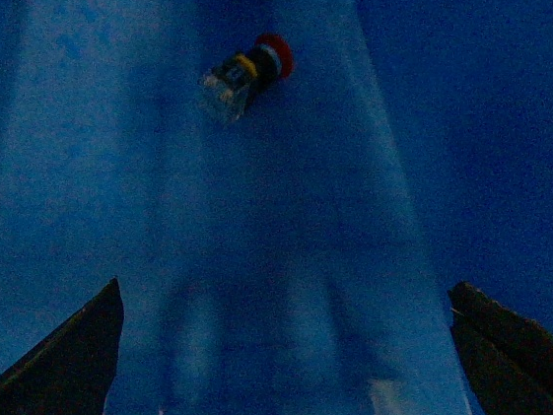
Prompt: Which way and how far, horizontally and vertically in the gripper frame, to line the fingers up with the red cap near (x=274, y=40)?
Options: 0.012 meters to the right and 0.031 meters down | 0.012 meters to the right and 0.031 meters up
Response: 0.012 meters to the right and 0.031 meters up

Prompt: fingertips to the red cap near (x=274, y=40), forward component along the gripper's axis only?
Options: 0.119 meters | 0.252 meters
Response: 0.252 meters

